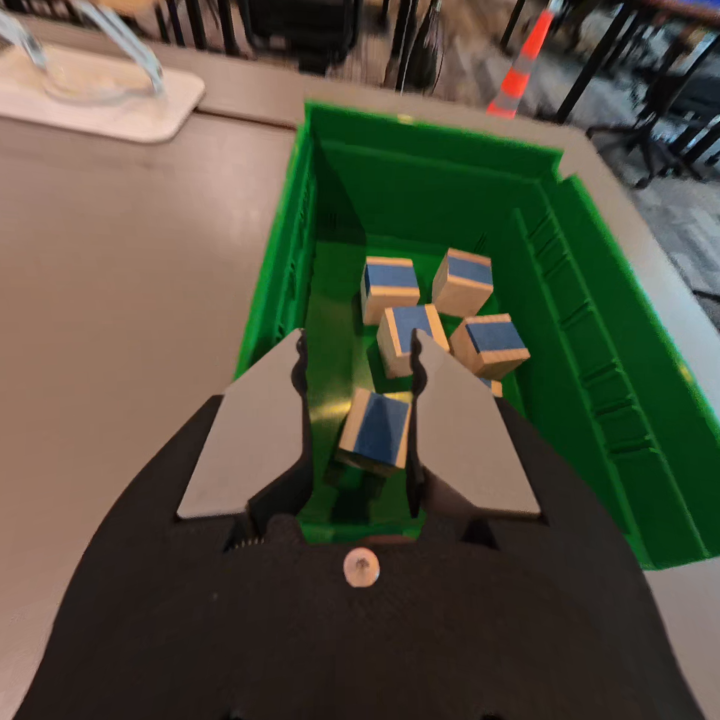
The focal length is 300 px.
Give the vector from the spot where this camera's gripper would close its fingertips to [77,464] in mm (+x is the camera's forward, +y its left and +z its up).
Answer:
(27, 167, -76)

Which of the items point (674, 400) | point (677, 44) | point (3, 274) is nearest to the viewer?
point (674, 400)

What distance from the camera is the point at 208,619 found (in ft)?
0.144

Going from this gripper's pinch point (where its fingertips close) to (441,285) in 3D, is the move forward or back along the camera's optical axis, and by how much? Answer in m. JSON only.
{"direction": "forward", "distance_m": 0.105}

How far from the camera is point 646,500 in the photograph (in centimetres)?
16.0

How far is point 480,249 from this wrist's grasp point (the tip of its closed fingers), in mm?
244

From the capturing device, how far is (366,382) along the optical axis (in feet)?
0.769

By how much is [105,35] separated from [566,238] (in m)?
0.675

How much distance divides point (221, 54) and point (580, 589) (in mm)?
3031

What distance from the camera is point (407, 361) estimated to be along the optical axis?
0.213m

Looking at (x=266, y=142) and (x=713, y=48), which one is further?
(x=713, y=48)

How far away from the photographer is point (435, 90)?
7.893ft

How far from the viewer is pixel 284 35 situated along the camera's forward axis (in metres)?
1.414

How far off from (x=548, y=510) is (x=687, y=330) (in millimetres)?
408

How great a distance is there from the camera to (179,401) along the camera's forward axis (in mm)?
207

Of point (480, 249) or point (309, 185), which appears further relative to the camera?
point (480, 249)

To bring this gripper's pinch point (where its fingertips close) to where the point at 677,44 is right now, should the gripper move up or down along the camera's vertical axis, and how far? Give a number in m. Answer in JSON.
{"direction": "up", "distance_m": 1.776}

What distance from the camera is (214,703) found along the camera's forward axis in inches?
1.46

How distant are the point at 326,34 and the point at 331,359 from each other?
6.303 ft

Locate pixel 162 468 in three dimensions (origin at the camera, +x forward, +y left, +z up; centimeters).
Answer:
(7.0, 4.6, -2.5)

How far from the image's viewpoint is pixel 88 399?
198 mm

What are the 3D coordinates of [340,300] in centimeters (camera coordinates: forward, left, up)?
(26.8, 1.7, 5.3)

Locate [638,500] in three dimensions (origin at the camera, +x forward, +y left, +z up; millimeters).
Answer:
(163, -150, -76)

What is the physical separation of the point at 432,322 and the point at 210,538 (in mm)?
192

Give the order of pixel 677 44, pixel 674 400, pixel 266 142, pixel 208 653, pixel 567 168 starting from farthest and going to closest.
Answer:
pixel 677 44, pixel 567 168, pixel 266 142, pixel 674 400, pixel 208 653

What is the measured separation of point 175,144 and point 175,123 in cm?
3.5

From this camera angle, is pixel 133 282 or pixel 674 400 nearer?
pixel 674 400
